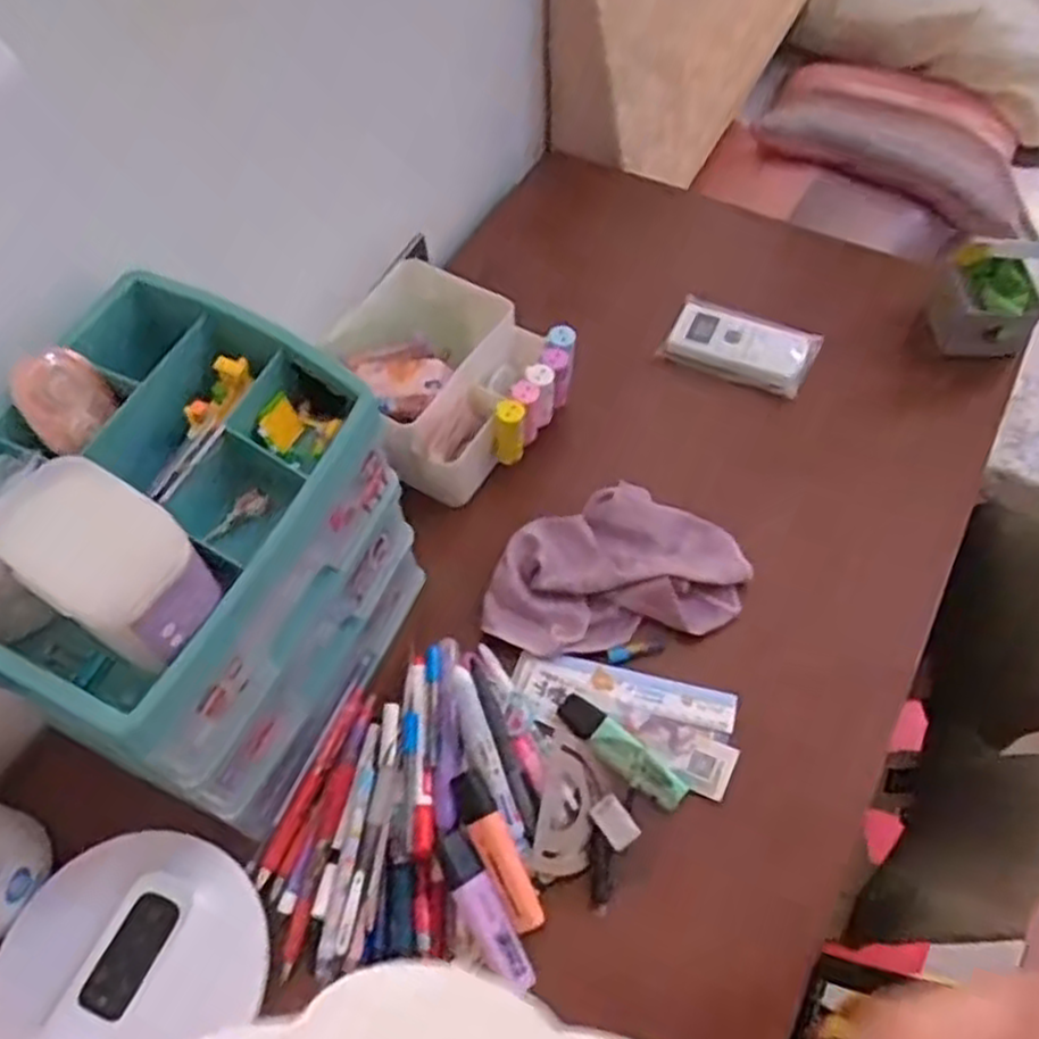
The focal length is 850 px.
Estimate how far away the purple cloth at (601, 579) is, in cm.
67.5
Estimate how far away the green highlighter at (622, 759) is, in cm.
60.4
